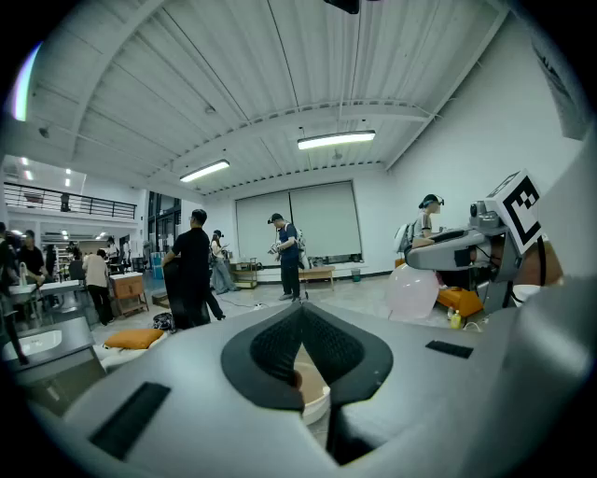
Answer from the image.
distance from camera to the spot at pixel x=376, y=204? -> About 3.38 m.
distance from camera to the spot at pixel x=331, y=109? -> About 1.56 m.
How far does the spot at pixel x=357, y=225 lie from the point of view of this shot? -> About 3.63 m.
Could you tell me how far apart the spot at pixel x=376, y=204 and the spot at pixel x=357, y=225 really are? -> About 0.74 m.
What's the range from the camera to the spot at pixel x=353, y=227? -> About 3.65 m.
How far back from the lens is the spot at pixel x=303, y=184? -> About 3.71 m.
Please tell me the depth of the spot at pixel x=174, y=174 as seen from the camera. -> About 2.43 m.
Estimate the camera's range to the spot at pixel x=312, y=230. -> About 3.84 m.
